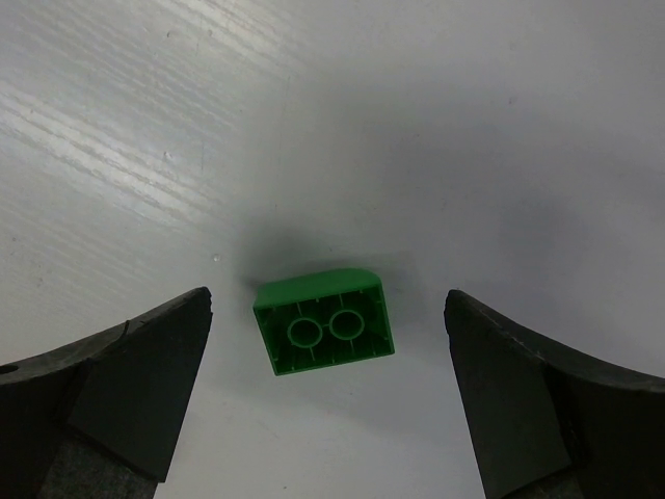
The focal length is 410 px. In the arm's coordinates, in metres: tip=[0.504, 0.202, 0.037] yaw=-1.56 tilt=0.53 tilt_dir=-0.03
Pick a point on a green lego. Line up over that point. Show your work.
Green lego: pixel (324, 335)
Spot straight below the gripper: (325, 296)
Gap right in the picture ≈ -0.001 m
Gap up in the picture ≈ -0.019 m
Picture right, in the arm's axes = (cos(yaw), sin(yaw)) = (cos(-1.56), sin(-1.56)) = (0.011, -1.000)
Picture up, in the arm's axes = (-sin(yaw), cos(yaw)) = (1.000, 0.011)
Move = gap right * picture right + gap up * picture up = -0.001 * (0.011, -1.000) + (-0.019) * (1.000, 0.011) = (-0.019, 0.001) m
New position = tip + move = (0.504, 0.202) + (-0.019, 0.001) = (0.485, 0.203) m
Length of the move = sqrt((-0.019)^2 + 0.001^2) = 0.019 m
Lined up before moving (within 0.02 m)? 0.019 < 0.02, so yes
